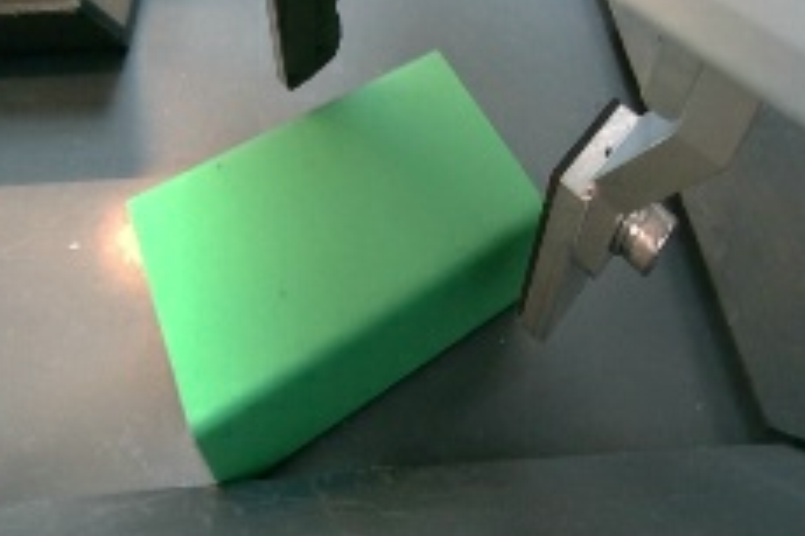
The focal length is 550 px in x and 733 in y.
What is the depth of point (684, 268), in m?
0.18
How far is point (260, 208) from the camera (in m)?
0.15
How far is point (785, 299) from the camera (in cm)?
15.4
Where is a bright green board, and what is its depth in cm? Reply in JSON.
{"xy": [299, 275], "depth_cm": 13.7}
